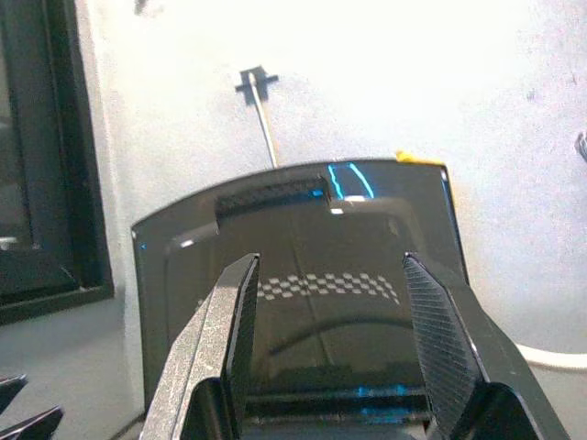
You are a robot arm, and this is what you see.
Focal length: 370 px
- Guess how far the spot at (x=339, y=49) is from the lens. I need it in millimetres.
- Around 646 mm
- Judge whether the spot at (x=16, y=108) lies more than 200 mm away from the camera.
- Yes
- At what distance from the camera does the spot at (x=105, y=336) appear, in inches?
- Around 25.0 in
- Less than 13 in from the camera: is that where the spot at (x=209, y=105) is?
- No
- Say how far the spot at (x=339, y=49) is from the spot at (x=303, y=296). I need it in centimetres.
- Around 43.9 cm
